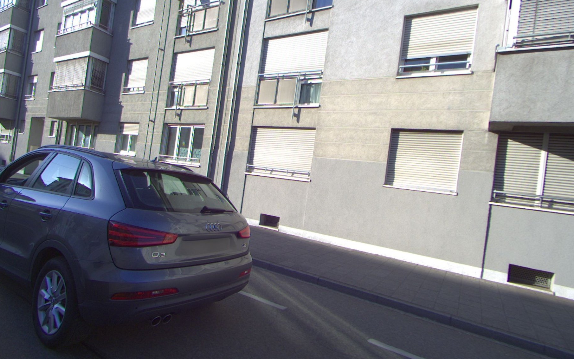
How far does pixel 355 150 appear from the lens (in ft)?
26.5

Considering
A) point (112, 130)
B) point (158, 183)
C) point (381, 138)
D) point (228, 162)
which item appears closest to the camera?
point (158, 183)

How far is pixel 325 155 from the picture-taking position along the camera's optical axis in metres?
8.55

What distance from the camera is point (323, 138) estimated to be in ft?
28.2

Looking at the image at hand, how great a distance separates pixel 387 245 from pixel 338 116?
3461 mm

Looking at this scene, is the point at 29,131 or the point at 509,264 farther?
the point at 29,131

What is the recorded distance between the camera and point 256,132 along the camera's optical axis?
9955 mm

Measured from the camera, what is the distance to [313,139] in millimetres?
8879

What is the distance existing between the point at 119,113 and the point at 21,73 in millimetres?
12078

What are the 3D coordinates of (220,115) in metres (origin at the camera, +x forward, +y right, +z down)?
(10.71, -2.27, -2.10)

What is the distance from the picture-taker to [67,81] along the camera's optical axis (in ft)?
49.2

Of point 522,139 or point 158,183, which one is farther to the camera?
point 522,139

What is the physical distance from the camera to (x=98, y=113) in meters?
14.6

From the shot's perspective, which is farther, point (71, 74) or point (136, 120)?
point (71, 74)

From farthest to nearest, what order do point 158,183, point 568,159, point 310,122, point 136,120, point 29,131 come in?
point 29,131 > point 136,120 > point 310,122 > point 568,159 > point 158,183

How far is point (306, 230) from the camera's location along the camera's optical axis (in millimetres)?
8631

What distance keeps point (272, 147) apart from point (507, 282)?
6.61m

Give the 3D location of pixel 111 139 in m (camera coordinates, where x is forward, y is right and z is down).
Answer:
(14.18, -7.95, -1.73)

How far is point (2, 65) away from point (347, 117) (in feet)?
75.3

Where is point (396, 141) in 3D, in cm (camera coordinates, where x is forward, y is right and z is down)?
(766, 266, -88)

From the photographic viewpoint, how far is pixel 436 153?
23.6 ft

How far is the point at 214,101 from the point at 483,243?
8.88 meters

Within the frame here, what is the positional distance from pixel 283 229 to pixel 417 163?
4.01 m
